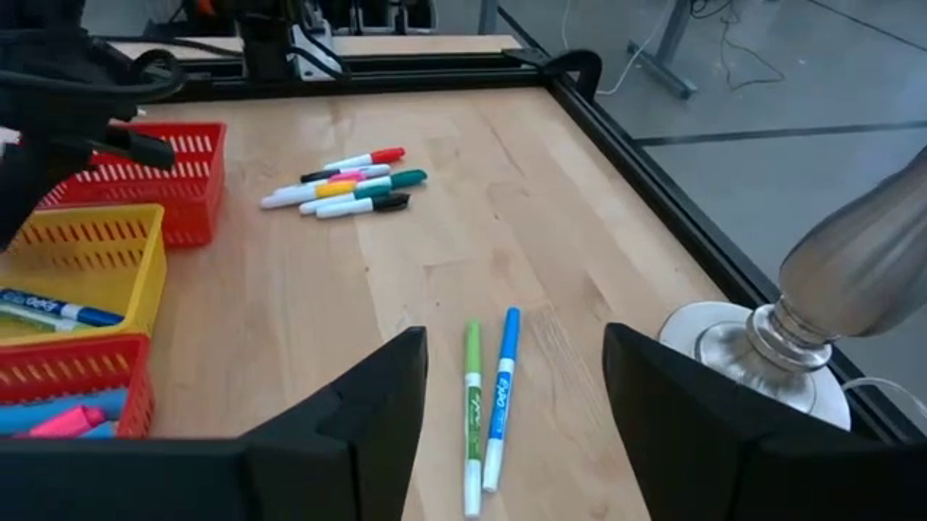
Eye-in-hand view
The fingertips would draw even with the blue marker seen at column 513, row 317 after a forward move of 213 mm.
